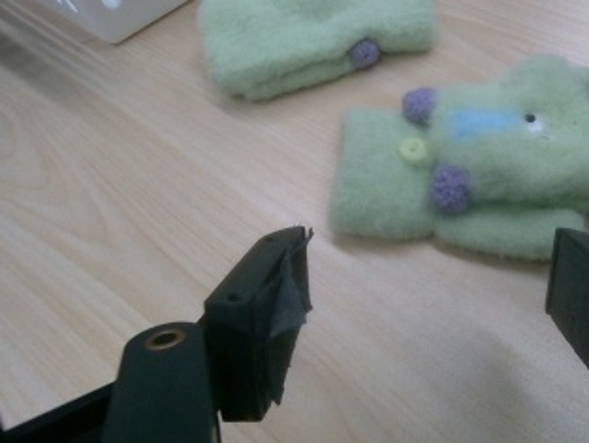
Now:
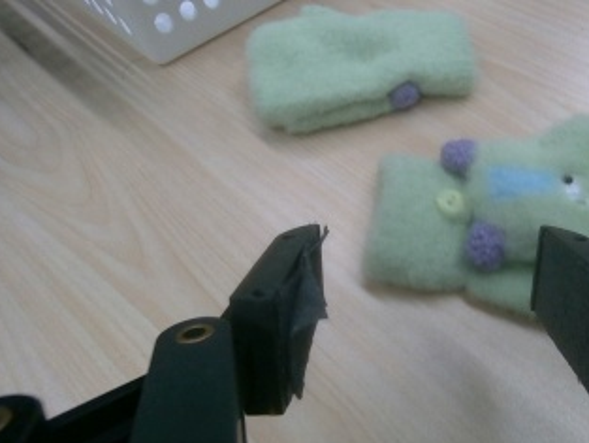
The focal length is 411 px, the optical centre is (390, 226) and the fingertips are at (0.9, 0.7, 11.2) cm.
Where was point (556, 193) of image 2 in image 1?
[518, 130]
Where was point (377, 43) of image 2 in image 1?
[332, 2]
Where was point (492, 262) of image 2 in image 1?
[457, 203]
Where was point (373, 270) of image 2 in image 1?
[339, 222]
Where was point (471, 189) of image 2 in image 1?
[433, 134]
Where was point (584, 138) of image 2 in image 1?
[544, 75]
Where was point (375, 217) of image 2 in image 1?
[338, 171]
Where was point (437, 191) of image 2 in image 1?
[399, 140]
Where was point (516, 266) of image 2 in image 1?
[483, 206]
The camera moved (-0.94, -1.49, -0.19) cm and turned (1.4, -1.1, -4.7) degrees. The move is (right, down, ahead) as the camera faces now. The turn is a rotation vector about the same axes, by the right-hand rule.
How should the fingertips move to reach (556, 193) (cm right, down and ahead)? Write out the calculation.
In image 1: (518, 130)
Lens distortion: small
Corrected for the turn = (518, 130) rotated by (-1.4, 1.1, 4.7) degrees = (533, 151)
Shift in y = 151 − 193 = -42 px
Pixels from centre = 151 − 226 = -75 px
Depth = (focal length × move down − pixels from centre × move ahead) / shift = (411 × (-1.49) − (-75) × (-0.19)) / (-42) = (-612.39 − 14.25) / (-42) = -626.64 / (-42) = 14.9 cm
Right of the camera = (x − centre x) × depth / focal length = (556 − 390) × 14.9 / 411 = 6.0 cm
Down from the camera = (y − centre y) × depth / focal length = (193 − 226) × 14.9 / 411 = -1.2 cm
From the fingertips = (right, down, depth) − fingertips = (6.0, -1.2, 14.9) − (0.9, 0.7, 11.2) = (5.1, -1.9, 3.7) cm
Would closing now pinch that exact spot? no
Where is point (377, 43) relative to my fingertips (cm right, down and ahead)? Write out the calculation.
In image 1: (332, 2)
Lens distortion: small
Corrected for the turn = (332, 2) rotated by (-1.4, 1.1, 4.7) degrees = (359, 12)
Shift in y = 12 − 43 = -31 px
Pixels from centre = 12 − 226 = -214 px
Depth = (focal length × move down − pixels from centre × move ahead) / shift = (411 × (-1.49) − (-214) × (-0.19)) / (-31) = (-612.39 − 40.66) / (-31) = -653.05 / (-31) = 21.1 cm
Right of the camera = (x − centre x) × depth / focal length = (377 − 390) × 21.1 / 411 = -0.7 cm
Down from the camera = (y − centre y) × depth / focal length = (43 − 226) × 21.1 / 411 = -9.4 cm
From the fingertips = (right, down, depth) − fingertips = (-0.7, -9.4, 21.1) − (0.9, 0.7, 11.2) = (-1.6, -10.1, 9.9) cm
Would closing now pinch that exact spot? no
